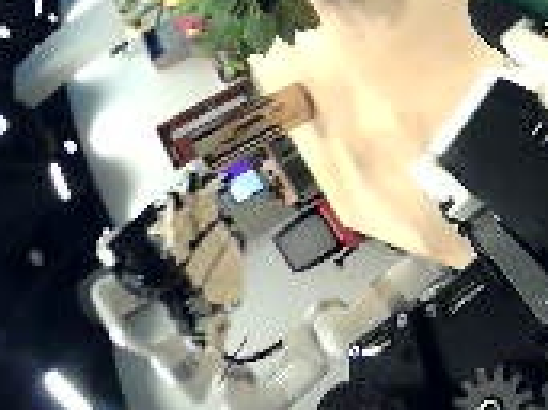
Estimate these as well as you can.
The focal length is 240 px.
| distance camera to the spot at (366,264) (millimetres) | 2174 |
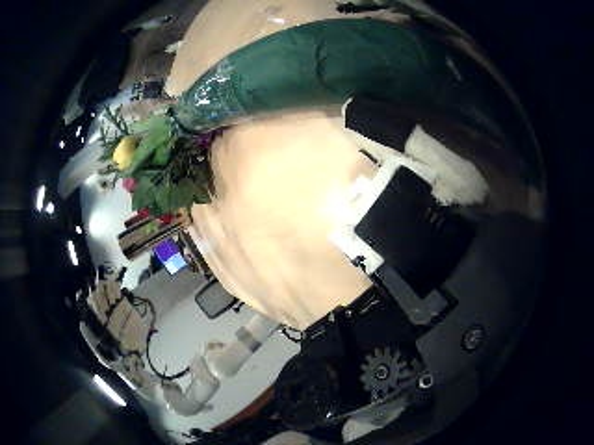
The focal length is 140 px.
| distance camera to the spot at (247,217) (millimetres) | 188 |
